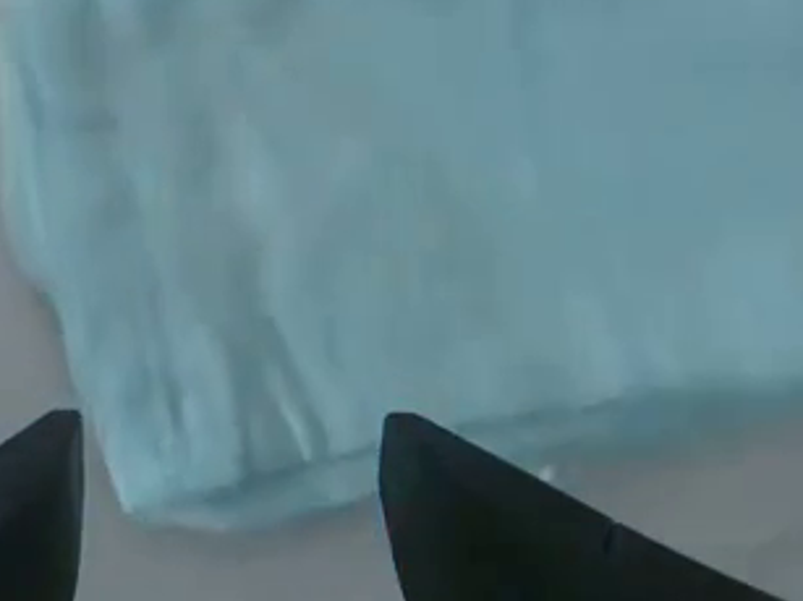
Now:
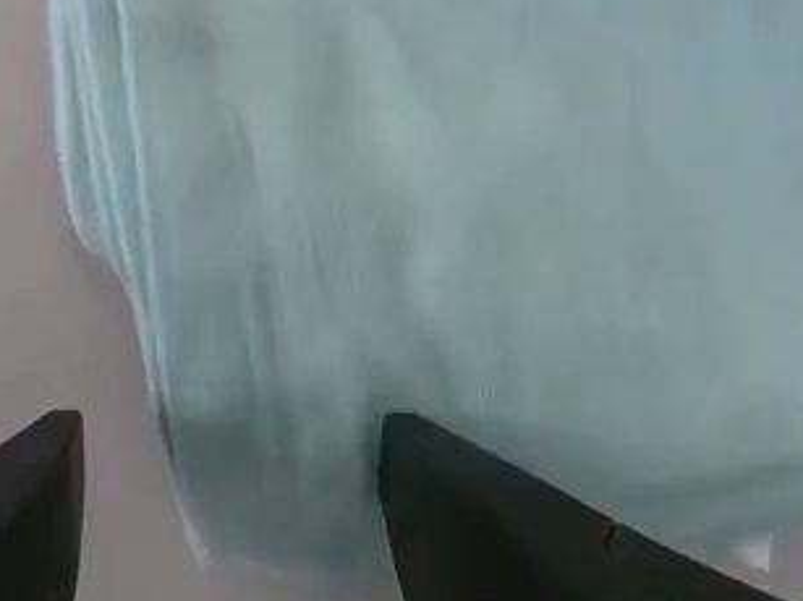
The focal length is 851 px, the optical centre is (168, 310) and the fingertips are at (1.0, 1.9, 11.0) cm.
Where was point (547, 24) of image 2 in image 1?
[366, 103]
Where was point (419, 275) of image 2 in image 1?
[277, 290]
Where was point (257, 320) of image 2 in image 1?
[150, 321]
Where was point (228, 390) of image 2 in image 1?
[130, 373]
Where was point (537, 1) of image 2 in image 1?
[357, 86]
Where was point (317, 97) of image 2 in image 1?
[195, 163]
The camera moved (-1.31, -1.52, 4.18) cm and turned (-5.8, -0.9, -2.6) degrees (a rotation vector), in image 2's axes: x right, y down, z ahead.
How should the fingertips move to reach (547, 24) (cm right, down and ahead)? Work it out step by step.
Same point in image 1: (366, 103)
Lens distortion: small
Corrected for the turn = (366, 103) rotated by (5.8, 0.9, 2.6) degrees = (398, 18)
Parallax in x = 398 - 547 = -149 px
Pixels from centre = 398 - 168 = 230 px
Depth = (focal length · move right - pixels from centre · move ahead) / parallax = (851 · (-1.31) - 230 · 4.18) / (-149) = (-1114.81 - 961.4) / (-149) = -2076.21 / (-149) = 13.9 cm
Right of the camera = (x - centre x) · depth / focal length = (547 - 168) · 13.9 / 851 = 6.2 cm
Down from the camera = (y - centre y) · depth / focal length = (24 - 310) · 13.9 / 851 = -4.7 cm
Offset = (right, down, depth) - fingertips = (6.2, -4.7, 13.9) - (1.0, 1.9, 11.0) = (5.2, -6.6, 2.9) cm
Would the fingertips close on that exact spot? no
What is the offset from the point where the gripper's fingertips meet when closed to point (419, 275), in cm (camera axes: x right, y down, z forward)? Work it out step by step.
Same point in image 1: (277, 290)
Lens distortion: small
Corrected for the turn = (277, 290) rotated by (5.8, 0.9, 2.6) degrees = (294, 209)
Parallax in x = 294 - 419 = -125 px
Pixels from centre = 294 - 168 = 126 px
Depth = (focal length · move right - pixels from centre · move ahead) / parallax = (851 · (-1.31) - 126 · 4.18) / (-125) = (-1114.81 - 526.68) / (-125) = -1641.49 / (-125) = 13.1 cm
Right of the camera = (x - centre x) · depth / focal length = (419 - 168) · 13.1 / 851 = 3.9 cm
Down from the camera = (y - centre y) · depth / focal length = (275 - 310) · 13.1 / 851 = -0.5 cm
Offset = (right, down, depth) - fingertips = (3.9, -0.5, 13.1) - (1.0, 1.9, 11.0) = (2.9, -2.4, 2.1) cm
Would the fingertips close on that exact spot? no
